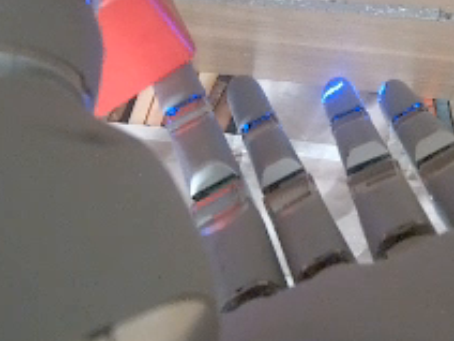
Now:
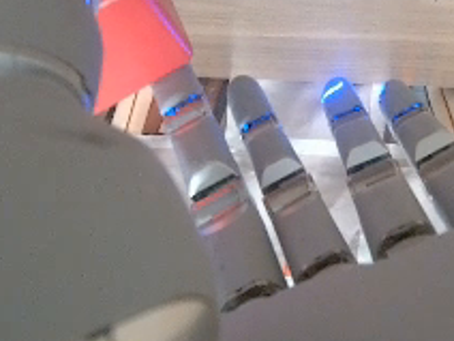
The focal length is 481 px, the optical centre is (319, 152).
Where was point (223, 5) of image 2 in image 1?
[264, 15]
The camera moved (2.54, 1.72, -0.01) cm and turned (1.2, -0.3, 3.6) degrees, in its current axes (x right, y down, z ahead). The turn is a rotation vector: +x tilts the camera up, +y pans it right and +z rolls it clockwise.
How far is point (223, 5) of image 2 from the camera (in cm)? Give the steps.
Match in image 1: (264, 15)
Lens distortion: small, but non-square pixels can throw off triangulation
Depth ~ 34.2 cm
